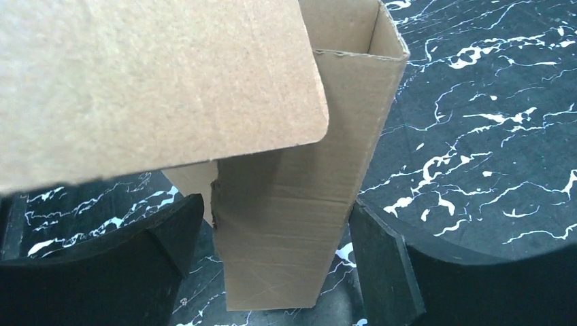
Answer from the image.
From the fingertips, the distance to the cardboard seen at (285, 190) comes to 0.027 m.
